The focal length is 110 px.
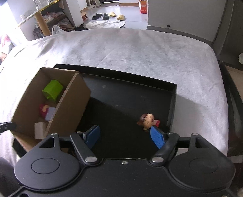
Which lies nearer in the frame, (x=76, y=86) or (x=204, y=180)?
(x=204, y=180)

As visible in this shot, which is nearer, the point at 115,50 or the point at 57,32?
the point at 115,50

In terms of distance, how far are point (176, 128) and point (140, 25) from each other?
5.226 ft

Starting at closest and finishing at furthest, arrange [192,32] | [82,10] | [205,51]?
[205,51] → [192,32] → [82,10]

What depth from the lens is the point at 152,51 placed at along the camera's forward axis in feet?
1.216

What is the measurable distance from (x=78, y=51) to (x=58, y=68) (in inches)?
4.85

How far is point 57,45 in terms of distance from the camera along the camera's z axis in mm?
496

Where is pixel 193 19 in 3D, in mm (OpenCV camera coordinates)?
(796, -953, 872)

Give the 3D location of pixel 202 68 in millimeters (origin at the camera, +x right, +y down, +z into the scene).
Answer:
(269, -112, 309)

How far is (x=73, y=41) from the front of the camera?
47.4cm

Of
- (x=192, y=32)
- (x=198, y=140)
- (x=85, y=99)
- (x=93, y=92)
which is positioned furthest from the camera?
(x=192, y=32)

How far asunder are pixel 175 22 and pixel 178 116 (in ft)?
4.391

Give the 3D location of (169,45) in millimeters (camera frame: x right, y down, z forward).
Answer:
(177, -218, 379)

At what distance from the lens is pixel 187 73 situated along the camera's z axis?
307 mm

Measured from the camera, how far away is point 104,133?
9.80 inches

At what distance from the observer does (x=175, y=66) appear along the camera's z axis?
32.6cm

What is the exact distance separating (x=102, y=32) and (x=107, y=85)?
33.8cm

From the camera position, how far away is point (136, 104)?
27.6cm

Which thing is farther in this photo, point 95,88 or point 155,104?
point 95,88

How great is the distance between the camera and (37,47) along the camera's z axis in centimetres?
54.8

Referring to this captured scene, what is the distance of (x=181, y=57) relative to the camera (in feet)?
1.121

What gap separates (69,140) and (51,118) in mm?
191

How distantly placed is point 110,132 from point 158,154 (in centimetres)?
19.8
